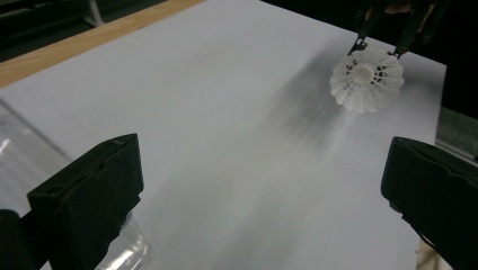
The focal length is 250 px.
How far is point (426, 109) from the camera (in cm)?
36.5
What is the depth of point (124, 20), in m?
0.489
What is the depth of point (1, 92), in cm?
30.8
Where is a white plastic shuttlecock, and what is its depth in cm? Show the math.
Position in the image: (365, 80)
Edge pixels: (359, 111), (375, 49)
Span in the image = sqrt((375 - 359)^2 + (111 - 49)^2) = 64 px
Real span: about 7.0 cm
Distance = focal length * real span / span in the image = 250 * 7.0 / 64 = 27.3 cm
